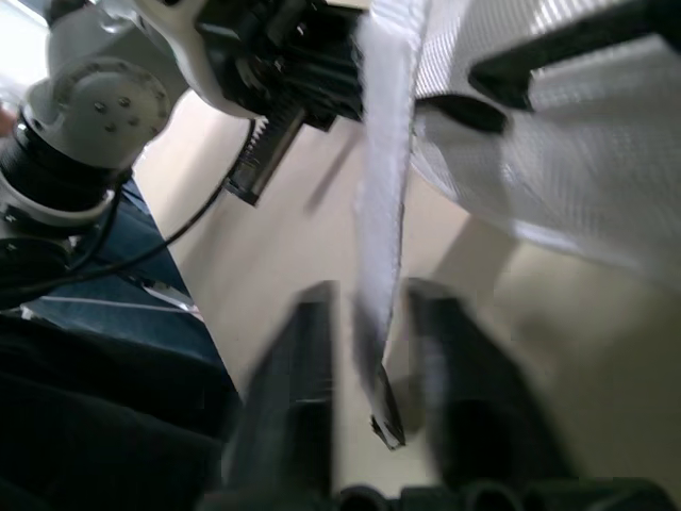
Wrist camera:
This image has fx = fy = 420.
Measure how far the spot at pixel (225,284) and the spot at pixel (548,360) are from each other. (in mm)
192
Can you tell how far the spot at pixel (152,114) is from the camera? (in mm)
192
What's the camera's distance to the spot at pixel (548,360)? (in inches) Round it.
4
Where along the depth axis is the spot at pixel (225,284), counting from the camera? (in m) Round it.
0.25
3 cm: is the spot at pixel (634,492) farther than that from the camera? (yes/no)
Yes
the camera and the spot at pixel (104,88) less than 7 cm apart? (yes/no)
No
